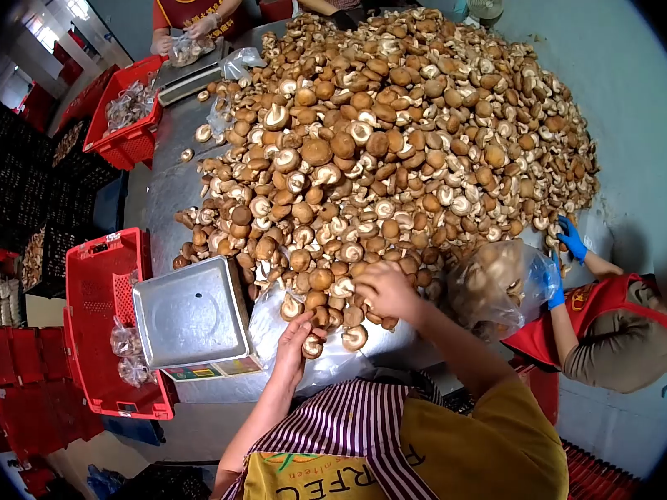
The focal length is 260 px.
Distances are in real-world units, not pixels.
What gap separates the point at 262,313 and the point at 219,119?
0.639 metres

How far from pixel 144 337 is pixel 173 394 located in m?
0.216

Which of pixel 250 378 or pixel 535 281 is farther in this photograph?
pixel 250 378

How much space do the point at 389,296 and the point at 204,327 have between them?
0.439m

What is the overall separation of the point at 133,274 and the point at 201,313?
0.531 metres

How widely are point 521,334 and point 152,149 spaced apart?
1679mm

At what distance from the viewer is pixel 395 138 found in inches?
20.23

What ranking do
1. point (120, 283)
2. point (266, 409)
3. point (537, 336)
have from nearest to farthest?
point (266, 409)
point (537, 336)
point (120, 283)

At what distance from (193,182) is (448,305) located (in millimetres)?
832

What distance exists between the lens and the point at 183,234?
0.691 meters

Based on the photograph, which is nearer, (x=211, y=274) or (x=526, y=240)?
(x=211, y=274)

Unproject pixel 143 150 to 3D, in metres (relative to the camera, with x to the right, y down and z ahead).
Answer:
(-0.913, -0.484, 0.913)

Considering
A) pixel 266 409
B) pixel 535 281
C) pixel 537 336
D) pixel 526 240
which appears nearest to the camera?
pixel 266 409

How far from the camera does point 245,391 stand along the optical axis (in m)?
0.603

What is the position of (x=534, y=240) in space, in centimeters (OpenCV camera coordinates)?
(66.7, -3.2, 65.9)

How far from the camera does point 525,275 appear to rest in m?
0.513

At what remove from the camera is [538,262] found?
0.465 metres

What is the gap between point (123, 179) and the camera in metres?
1.608

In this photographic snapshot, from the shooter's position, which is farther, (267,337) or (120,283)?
(120,283)

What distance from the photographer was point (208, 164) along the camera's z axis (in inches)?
27.25

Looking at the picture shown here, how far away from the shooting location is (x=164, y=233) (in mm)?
700

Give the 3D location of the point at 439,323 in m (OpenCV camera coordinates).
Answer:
(0.186, 0.128, 0.407)

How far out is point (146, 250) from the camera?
2.237 feet
